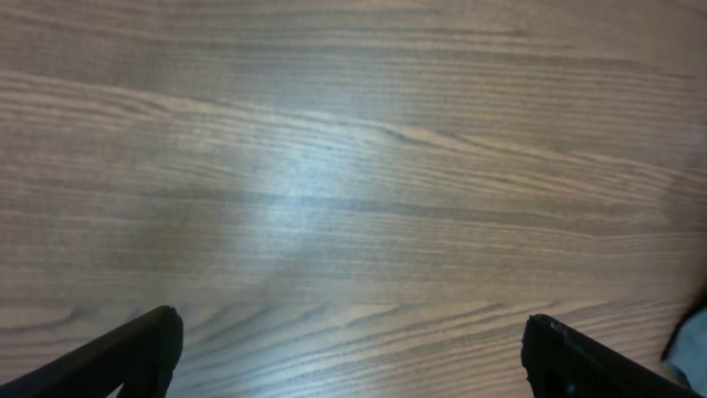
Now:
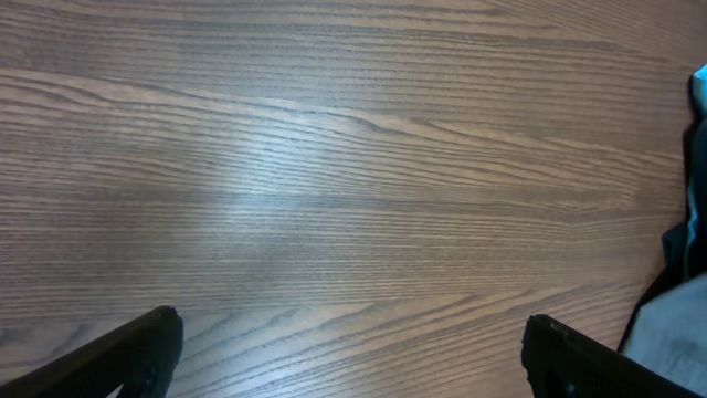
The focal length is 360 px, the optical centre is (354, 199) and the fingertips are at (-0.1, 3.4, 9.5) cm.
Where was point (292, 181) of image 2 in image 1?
[326, 186]
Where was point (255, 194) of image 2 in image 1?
[292, 196]
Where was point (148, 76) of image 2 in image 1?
[204, 91]
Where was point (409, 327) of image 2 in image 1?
[434, 331]
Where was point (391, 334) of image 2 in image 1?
[417, 336]
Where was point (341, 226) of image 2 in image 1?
[371, 229]
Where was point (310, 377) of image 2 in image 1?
[338, 373]
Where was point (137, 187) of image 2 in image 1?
[191, 187]
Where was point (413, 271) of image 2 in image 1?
[439, 276]
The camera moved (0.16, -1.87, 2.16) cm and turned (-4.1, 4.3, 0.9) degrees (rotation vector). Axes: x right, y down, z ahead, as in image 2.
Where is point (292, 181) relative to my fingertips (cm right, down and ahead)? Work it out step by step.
In image 1: (326, 186)
Lens distortion: small
Corrected for the turn = (326, 186) rotated by (4.1, -4.3, -0.9) degrees = (298, 161)
Disparity in y = 161 - 181 = -20 px
Pixels from centre = 161 - 199 = -38 px
Depth = (focal length * move down - pixels from centre * move ahead) / disparity = (360 * (-1.87) - (-38) * 2.16) / (-20) = (-673.2 - (-82.08)) / (-20) = -591.12 / (-20) = 29.6 cm
Right of the camera = (x - centre x) * depth / focal length = (292 - 354) * 29.6 / 360 = -5.1 cm
Down from the camera = (y - centre y) * depth / focal length = (181 - 199) * 29.6 / 360 = -1.5 cm
From the fingertips = (right, down, depth) - fingertips = (-5.1, -1.5, 29.6) - (-0.1, 3.4, 9.5) = (-5.0, -4.9, 20.1) cm
Between the fingers? no
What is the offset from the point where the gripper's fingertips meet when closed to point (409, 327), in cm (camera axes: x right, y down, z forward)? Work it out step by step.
In image 1: (434, 331)
Lens distortion: small
Corrected for the turn = (434, 331) rotated by (4.1, -4.3, -0.9) degrees = (406, 300)
Disparity in y = 300 - 327 = -27 px
Pixels from centre = 300 - 199 = 101 px
Depth = (focal length * move down - pixels from centre * move ahead) / disparity = (360 * (-1.87) - 101 * 2.16) / (-27) = (-673.2 - 218.16) / (-27) = -891.36 / (-27) = 33.0 cm
Right of the camera = (x - centre x) * depth / focal length = (409 - 354) * 33.0 / 360 = 5.0 cm
Down from the camera = (y - centre y) * depth / focal length = (327 - 199) * 33.0 / 360 = 11.7 cm
From the fingertips = (right, down, depth) - fingertips = (5.0, 11.7, 33.0) - (-0.1, 3.4, 9.5) = (5.1, 8.3, 23.5) cm
Between the fingers? no
